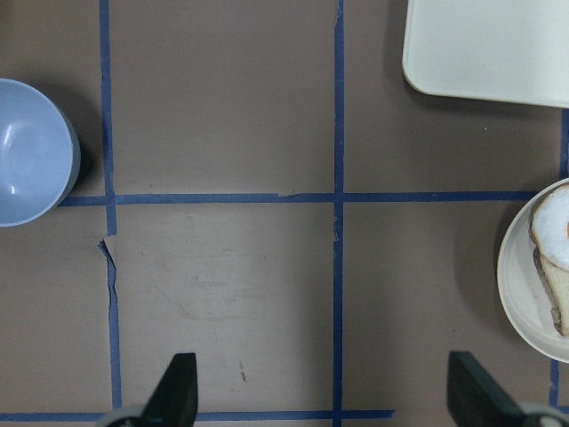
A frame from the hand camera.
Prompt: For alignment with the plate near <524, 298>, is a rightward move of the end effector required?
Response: yes

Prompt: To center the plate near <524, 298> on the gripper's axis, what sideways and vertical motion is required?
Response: right: 239 mm, down: 63 mm

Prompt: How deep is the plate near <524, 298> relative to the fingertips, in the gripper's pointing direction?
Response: ~275 mm

